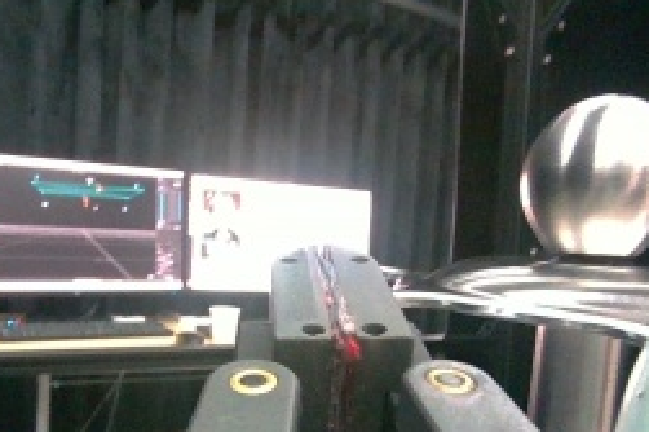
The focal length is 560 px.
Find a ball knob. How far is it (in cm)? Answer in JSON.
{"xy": [603, 172], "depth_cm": 11.5}
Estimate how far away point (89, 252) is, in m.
1.517
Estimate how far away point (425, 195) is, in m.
2.611
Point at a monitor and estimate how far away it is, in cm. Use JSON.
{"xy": [73, 223], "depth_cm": 149.8}
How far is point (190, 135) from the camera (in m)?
2.088
